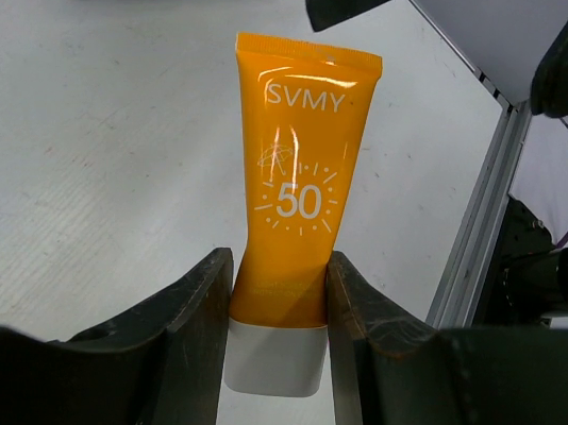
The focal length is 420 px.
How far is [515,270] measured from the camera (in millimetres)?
399

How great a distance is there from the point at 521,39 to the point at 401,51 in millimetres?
186

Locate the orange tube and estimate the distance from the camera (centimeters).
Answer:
[303, 188], 12.6 centimeters

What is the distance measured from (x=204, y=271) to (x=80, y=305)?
0.496 ft

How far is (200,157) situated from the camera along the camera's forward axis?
29.4 cm

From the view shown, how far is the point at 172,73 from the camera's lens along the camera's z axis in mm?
301

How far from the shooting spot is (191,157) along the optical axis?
0.291 m

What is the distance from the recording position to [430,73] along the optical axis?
45.3 cm

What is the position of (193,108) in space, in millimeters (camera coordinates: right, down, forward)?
(-65, -74, 302)

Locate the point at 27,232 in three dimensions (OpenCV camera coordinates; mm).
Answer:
(-141, 11, 231)

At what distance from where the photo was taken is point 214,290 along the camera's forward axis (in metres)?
0.111

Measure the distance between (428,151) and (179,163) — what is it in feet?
0.835

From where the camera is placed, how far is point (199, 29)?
0.323 meters

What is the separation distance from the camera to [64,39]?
0.270m

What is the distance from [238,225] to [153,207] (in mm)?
59

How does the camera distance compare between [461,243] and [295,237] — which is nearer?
[295,237]

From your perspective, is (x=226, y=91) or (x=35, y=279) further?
(x=226, y=91)
